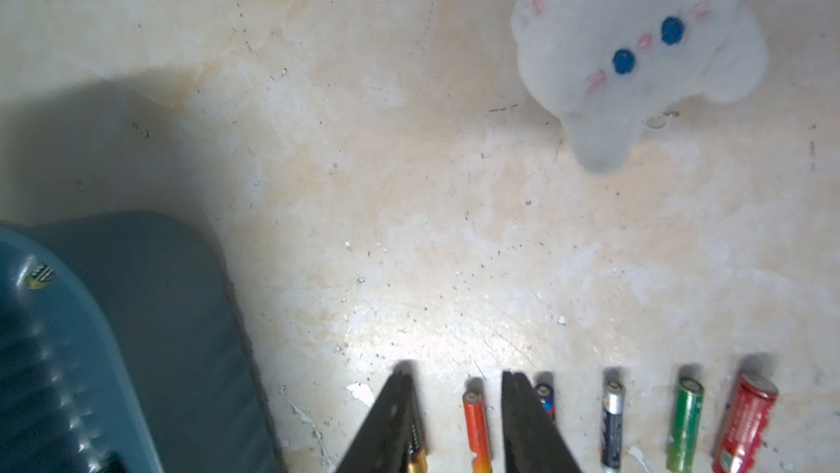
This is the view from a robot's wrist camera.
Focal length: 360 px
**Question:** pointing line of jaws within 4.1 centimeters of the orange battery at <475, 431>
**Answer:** No.

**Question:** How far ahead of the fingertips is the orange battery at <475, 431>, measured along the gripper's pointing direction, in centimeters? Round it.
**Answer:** 5 centimeters.

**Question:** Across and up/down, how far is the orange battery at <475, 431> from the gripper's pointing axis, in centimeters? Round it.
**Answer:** Right 1 centimeter, then down 9 centimeters.

